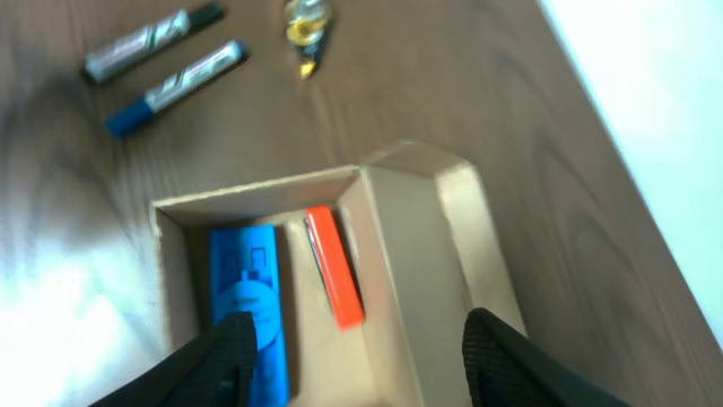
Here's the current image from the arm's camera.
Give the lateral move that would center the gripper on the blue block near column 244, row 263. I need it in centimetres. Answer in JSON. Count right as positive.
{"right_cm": -9.3}
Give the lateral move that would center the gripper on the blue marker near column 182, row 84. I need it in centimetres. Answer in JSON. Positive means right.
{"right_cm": -15.7}
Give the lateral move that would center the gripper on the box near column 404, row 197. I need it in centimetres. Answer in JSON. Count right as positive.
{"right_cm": 3.6}
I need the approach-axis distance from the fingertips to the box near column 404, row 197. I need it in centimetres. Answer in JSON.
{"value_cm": 19.8}
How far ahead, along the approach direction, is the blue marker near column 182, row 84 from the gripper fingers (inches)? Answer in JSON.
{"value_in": 10.3}
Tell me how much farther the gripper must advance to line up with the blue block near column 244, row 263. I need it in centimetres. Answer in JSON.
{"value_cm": 17.6}
